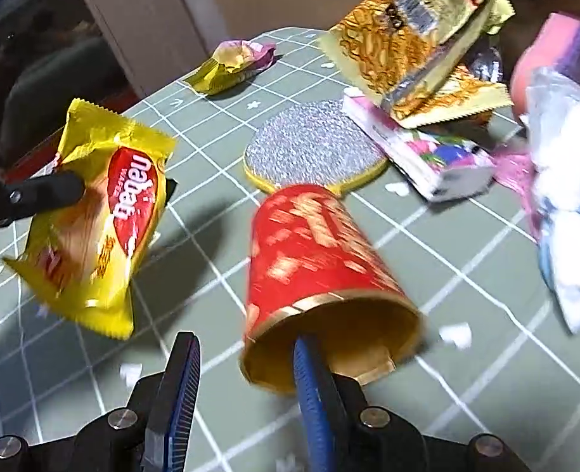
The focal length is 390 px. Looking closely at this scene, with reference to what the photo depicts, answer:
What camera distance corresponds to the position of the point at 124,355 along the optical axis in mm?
206

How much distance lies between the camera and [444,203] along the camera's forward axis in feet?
0.742

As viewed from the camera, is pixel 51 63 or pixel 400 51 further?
pixel 51 63

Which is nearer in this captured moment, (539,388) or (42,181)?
(539,388)

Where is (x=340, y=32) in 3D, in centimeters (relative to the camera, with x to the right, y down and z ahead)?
(3.1, -11.4, 19.7)

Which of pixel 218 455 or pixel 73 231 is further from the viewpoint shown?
pixel 73 231

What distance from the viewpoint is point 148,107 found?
1.390 ft

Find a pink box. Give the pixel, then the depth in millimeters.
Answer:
(423, 155), 209 millimeters

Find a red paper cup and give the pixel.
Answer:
(309,250)

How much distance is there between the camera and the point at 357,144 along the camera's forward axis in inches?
10.22

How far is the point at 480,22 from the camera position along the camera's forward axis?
0.228 meters

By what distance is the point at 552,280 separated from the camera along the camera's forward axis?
6.50 inches

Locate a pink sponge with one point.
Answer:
(557, 46)

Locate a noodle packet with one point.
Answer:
[423, 34]

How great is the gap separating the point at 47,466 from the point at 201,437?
115 mm

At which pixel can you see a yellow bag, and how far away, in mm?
(96,224), 190 mm

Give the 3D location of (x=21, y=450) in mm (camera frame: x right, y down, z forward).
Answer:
(-54, 45, 57)

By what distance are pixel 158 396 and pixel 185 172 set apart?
0.837 ft

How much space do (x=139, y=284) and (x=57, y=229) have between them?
0.074 meters

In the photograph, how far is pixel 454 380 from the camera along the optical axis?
0.513 ft

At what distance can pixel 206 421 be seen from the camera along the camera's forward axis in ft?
0.559

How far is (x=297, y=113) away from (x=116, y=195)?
163 mm
